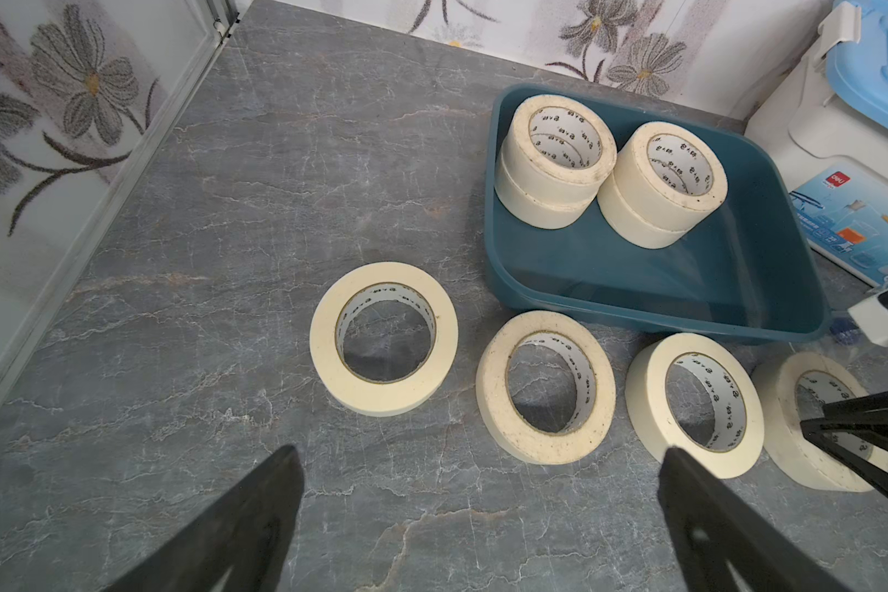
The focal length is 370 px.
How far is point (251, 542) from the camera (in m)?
0.081
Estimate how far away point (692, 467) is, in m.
0.081
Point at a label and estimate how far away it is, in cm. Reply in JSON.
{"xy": [868, 227], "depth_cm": 43.5}
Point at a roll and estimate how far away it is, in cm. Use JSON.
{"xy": [381, 282], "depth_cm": 31.4}
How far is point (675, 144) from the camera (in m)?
0.421
